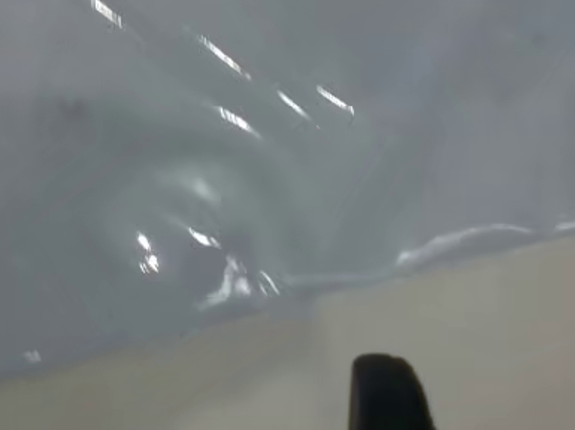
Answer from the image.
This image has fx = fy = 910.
Prompt: Which is the far one, the point at [468, 265] or the point at [15, 176]?
Response: the point at [468, 265]

Prompt: Give me the range from the camera to the point at [61, 378].
Response: 31.8 cm

Prompt: what is distance of the point at [114, 362] to the camera
Response: 32.3 cm

